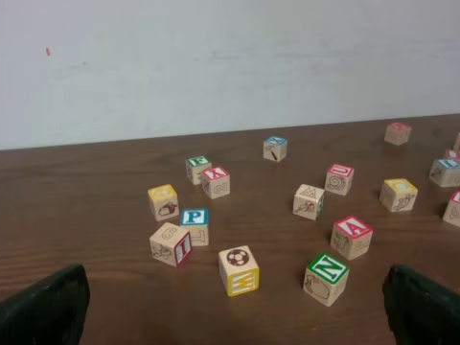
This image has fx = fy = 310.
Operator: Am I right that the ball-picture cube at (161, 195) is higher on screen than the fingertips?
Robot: Yes.
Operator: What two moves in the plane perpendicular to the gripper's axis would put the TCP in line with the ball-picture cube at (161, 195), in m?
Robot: The sideways and vertical offset from the gripper's axis to the ball-picture cube at (161, 195) is 0.088 m left and 0.121 m down.
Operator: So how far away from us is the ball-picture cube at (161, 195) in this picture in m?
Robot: The ball-picture cube at (161, 195) has a depth from the camera of 0.383 m.
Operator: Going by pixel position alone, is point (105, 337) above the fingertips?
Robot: No.
